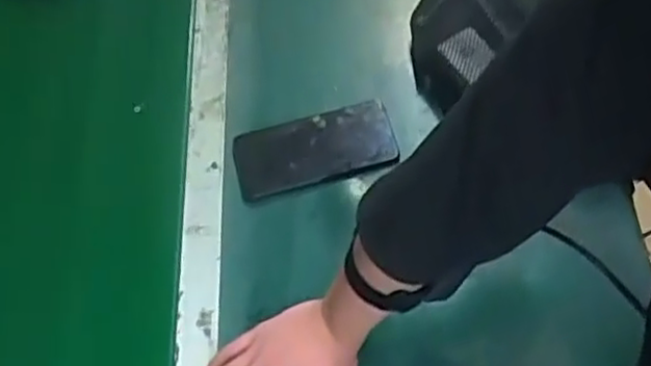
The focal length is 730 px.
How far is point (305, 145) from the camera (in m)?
0.746
